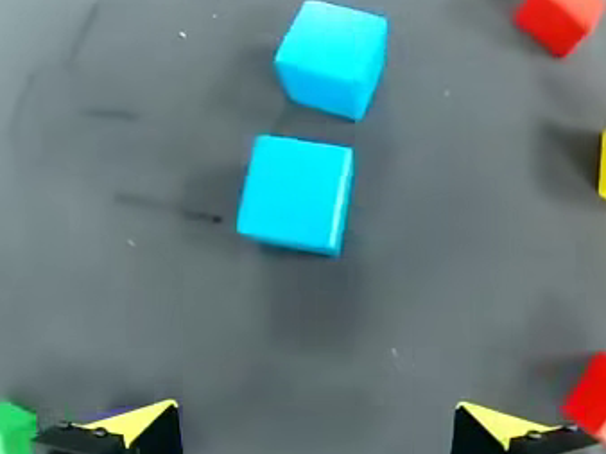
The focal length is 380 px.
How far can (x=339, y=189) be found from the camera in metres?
0.11

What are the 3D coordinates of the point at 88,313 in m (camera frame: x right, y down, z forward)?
(-0.095, 0.036, 0.145)

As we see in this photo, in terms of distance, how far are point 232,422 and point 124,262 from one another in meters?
0.08

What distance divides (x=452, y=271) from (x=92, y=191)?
15.5cm

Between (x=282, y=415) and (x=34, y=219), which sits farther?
(x=34, y=219)

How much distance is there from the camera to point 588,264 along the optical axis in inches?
4.71

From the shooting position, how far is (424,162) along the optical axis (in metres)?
0.13

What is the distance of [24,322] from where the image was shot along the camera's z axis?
15.0 cm

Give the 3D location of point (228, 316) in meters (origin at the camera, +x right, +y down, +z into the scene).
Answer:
(-0.028, 0.033, 0.136)

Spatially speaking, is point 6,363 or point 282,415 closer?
point 282,415

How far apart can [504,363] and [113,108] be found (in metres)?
0.20

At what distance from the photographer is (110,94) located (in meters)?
0.16

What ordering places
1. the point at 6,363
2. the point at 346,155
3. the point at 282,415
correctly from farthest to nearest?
the point at 6,363
the point at 282,415
the point at 346,155

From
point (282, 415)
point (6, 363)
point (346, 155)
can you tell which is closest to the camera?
point (346, 155)

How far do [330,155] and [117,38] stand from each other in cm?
14.4

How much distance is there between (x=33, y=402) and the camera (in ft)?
0.47

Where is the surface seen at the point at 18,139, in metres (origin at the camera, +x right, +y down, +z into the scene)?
(-0.161, -0.055, 0.167)

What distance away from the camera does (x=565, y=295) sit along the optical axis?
0.393 feet

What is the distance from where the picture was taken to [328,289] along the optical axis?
0.435 feet

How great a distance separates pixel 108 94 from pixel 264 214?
11.6 cm

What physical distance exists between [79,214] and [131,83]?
0.215 feet

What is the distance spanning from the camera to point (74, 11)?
0.576ft
